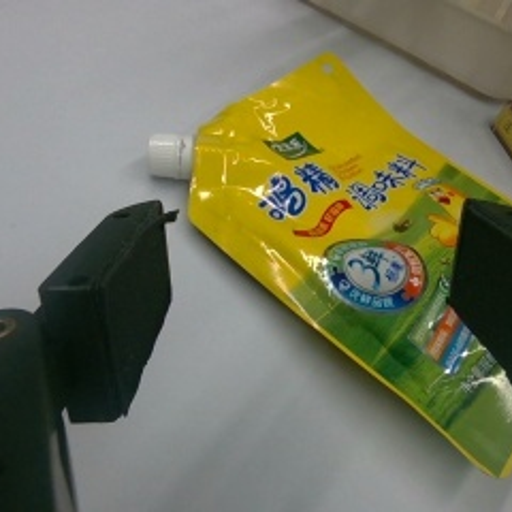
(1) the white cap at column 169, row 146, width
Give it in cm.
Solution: 1.8cm
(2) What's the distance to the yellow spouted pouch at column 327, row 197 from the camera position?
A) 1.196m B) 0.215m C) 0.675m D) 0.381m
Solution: B
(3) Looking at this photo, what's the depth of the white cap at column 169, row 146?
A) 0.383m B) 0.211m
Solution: B
